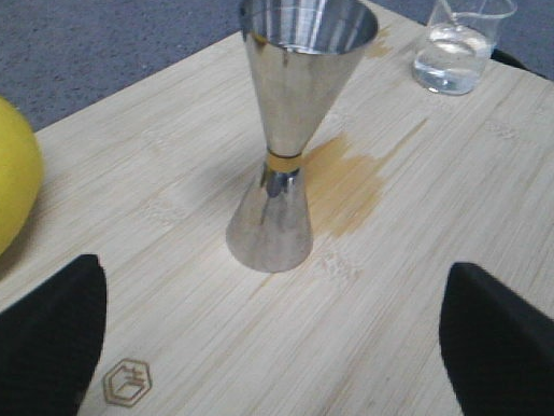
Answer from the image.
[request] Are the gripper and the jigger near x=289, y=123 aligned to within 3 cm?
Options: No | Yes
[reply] Yes
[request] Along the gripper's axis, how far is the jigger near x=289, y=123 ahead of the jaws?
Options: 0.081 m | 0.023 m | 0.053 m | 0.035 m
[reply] 0.081 m
